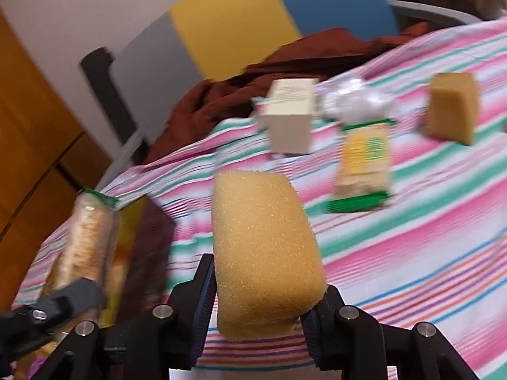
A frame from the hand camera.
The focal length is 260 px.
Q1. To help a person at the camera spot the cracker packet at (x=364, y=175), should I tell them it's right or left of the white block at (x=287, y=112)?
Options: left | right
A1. right

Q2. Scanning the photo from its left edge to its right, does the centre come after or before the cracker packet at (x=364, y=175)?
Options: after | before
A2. before

